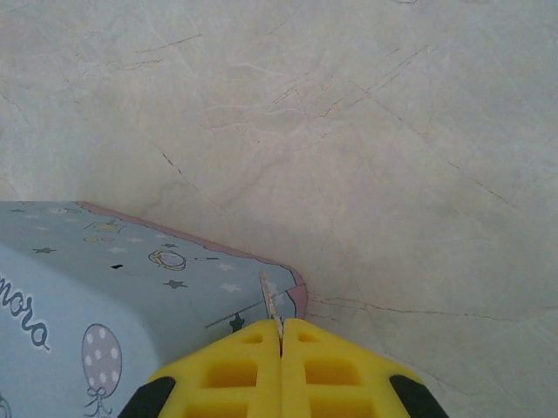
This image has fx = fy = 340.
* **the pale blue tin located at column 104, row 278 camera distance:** 9 cm
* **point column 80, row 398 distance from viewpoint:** 8 cm
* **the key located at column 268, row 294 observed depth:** 11 cm
